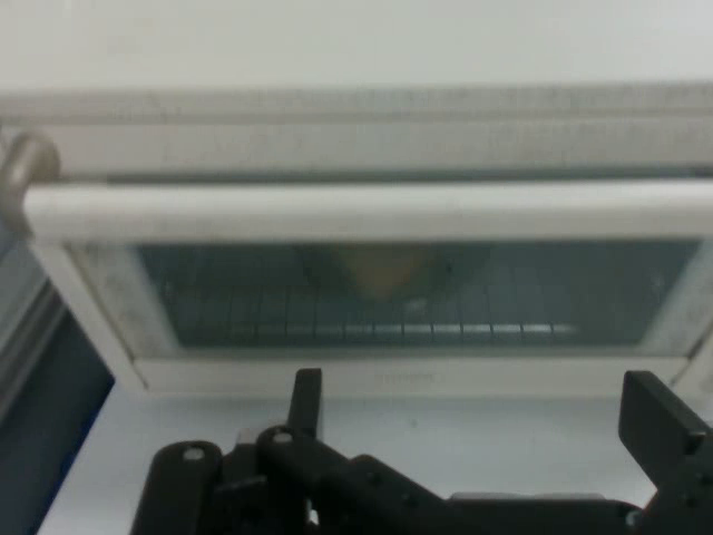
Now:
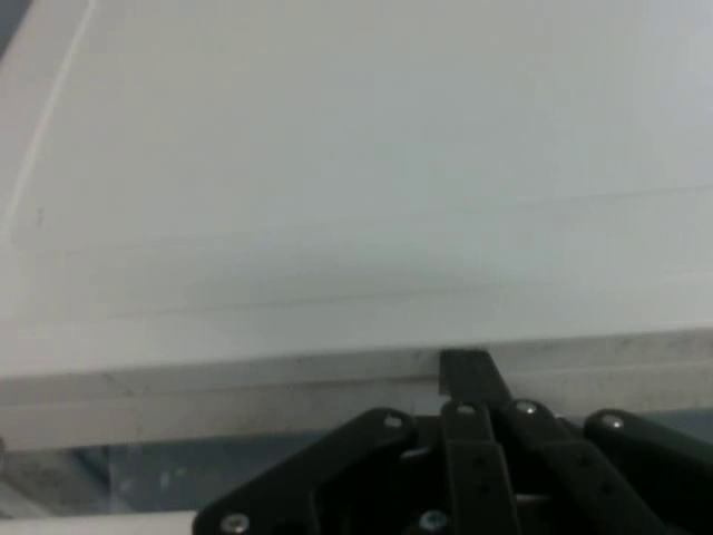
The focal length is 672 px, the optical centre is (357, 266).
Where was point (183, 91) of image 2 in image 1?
out of view
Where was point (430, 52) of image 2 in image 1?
out of view
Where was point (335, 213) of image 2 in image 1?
out of view
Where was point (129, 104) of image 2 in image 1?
out of view
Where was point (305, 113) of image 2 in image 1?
out of view
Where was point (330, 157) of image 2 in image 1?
out of view
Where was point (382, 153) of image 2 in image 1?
out of view
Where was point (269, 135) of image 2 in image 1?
out of view
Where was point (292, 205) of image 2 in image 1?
out of view
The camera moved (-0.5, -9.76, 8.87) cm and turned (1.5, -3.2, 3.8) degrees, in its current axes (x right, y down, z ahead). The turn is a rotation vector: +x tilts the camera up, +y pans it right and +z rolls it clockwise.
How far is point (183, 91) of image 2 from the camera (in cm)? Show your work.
Match in image 1: out of view, so can't triangulate
Estimated depth ~ 28.0 cm
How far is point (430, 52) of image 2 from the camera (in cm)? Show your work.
Match in image 1: out of view, so can't triangulate
Estimated depth ~ 26.9 cm
